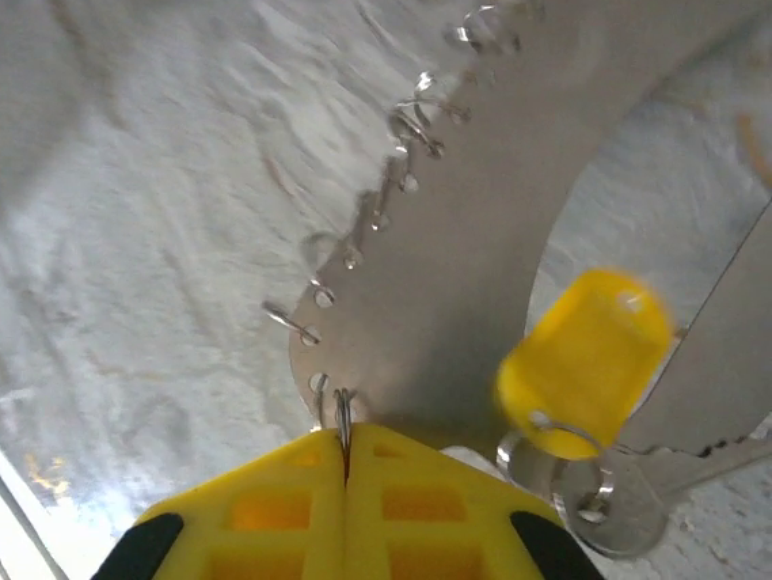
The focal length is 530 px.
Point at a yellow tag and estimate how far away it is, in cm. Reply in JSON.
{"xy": [582, 356], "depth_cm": 11.8}
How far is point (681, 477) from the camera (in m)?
0.112
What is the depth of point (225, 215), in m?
0.191
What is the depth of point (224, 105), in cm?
19.6
